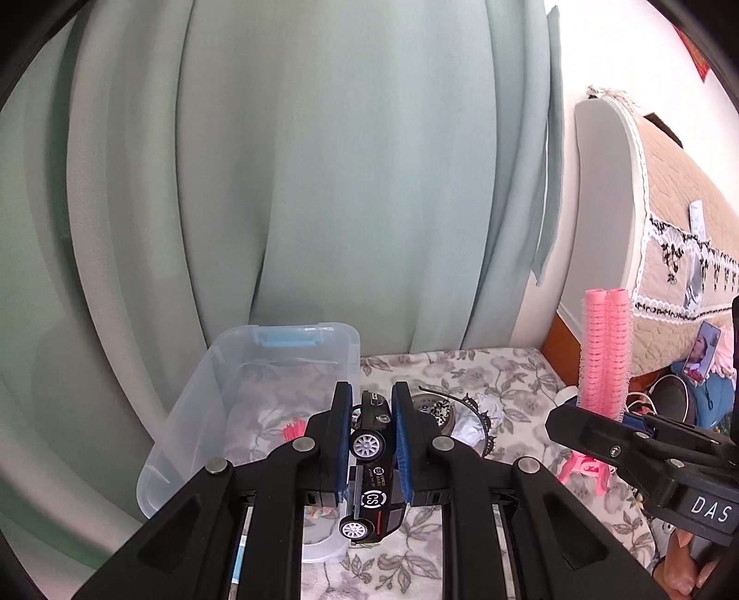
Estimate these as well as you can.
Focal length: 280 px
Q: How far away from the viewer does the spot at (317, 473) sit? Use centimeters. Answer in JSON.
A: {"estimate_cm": 6.8}
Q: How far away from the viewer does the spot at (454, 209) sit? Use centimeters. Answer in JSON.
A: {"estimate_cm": 37.7}
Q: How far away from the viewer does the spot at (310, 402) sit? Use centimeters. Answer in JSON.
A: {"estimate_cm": 47.2}
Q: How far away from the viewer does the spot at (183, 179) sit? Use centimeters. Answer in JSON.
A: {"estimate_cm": 27.7}
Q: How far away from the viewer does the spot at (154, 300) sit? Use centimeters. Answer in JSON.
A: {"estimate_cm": 27.5}
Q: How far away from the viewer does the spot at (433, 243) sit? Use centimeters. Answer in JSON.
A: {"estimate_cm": 41.6}
